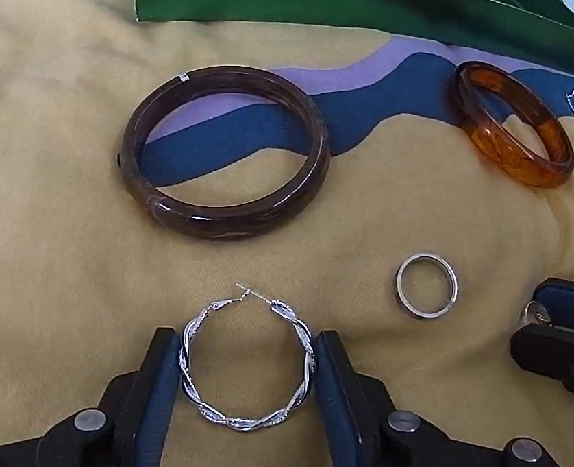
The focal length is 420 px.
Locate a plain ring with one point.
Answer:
(426,312)

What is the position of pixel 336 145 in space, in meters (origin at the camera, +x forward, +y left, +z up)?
(0.153, -0.019, 0.032)

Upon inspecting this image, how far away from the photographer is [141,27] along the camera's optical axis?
0.617 ft

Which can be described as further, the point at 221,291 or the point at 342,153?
the point at 342,153

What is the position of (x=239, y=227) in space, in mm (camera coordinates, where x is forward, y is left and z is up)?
(128, 14, 2)

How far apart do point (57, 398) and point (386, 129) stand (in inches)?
5.75

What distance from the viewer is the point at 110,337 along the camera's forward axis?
10.5 cm

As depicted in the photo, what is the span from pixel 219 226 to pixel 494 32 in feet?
0.674

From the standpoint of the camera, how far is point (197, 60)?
0.175m

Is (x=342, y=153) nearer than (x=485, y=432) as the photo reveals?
No

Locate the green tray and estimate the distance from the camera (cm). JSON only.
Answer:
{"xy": [306, 0], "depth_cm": 19.0}

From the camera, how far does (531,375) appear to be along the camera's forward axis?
0.376 feet

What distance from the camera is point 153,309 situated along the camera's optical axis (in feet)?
0.367

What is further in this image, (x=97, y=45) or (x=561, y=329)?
(x=97, y=45)

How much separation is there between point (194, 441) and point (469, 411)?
75mm

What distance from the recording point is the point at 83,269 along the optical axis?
0.378ft

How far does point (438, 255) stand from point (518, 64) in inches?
6.87

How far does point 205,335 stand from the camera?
4.35 inches

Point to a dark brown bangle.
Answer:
[224,226]

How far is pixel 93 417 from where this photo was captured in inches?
2.89

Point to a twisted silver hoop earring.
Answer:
(246, 423)
